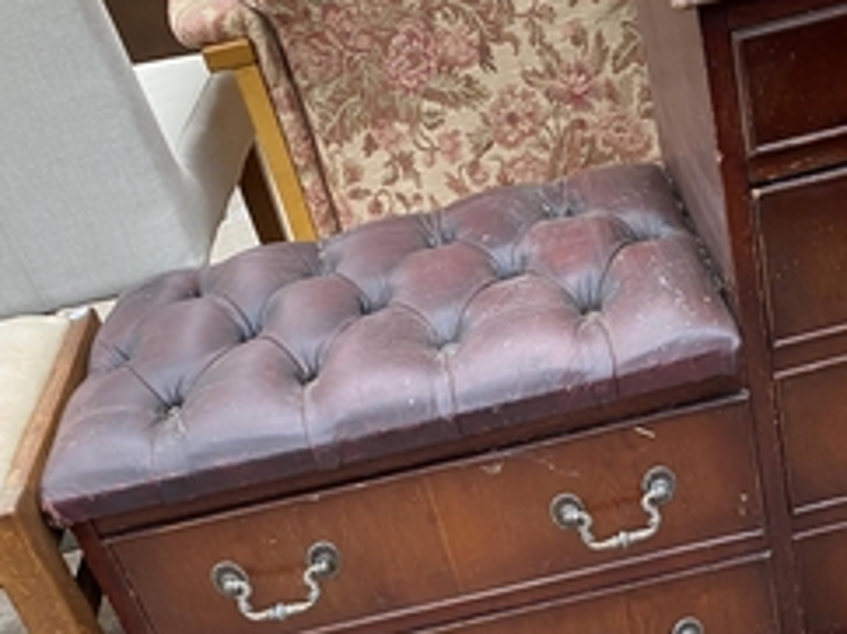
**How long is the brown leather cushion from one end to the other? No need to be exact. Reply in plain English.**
About 53cm.

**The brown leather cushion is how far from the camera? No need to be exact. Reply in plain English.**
154cm or so.

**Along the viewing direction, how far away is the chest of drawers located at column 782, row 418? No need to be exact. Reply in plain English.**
That's 157cm.

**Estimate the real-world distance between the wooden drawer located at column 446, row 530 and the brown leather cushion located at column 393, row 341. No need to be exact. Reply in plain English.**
~15cm

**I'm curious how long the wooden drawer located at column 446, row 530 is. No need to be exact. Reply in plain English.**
Probably 49cm.

